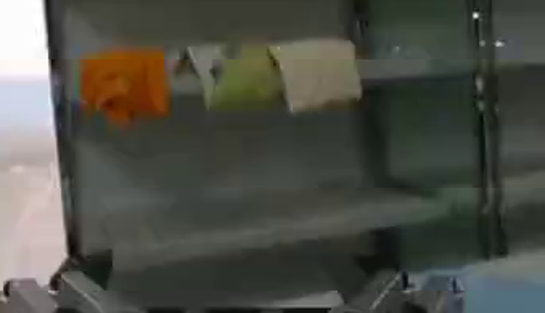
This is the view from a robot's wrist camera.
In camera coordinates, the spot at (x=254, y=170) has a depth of 1590 millimeters.
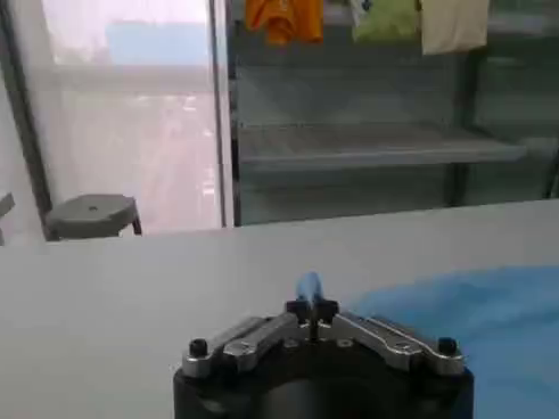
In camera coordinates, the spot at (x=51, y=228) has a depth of 1208 millimeters.
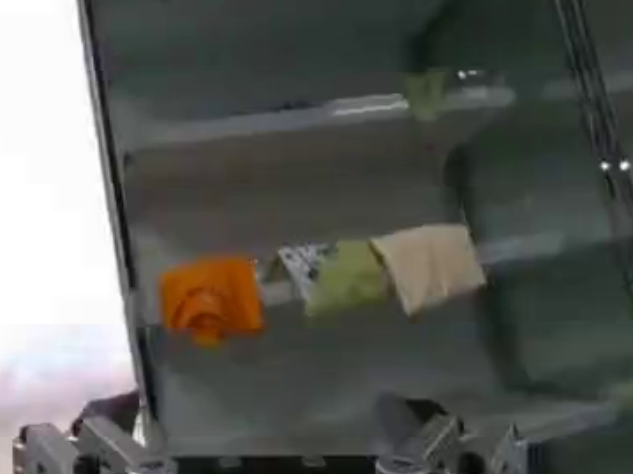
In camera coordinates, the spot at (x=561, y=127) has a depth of 1425 millimeters.
